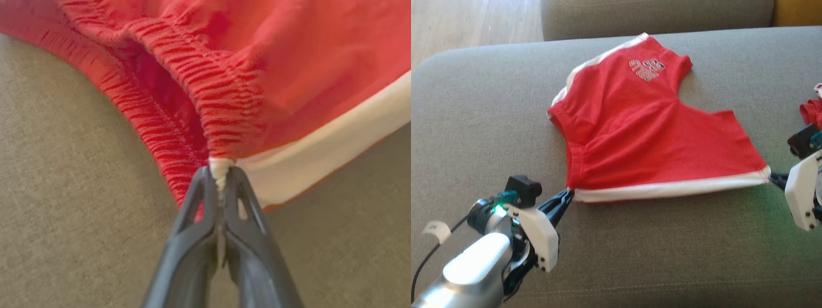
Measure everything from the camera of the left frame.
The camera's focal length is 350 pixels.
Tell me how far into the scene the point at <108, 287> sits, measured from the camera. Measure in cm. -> Roughly 14.5 cm.
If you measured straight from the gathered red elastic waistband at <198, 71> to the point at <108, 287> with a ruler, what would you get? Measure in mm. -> roughly 93 mm
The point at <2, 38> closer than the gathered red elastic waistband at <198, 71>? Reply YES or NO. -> NO
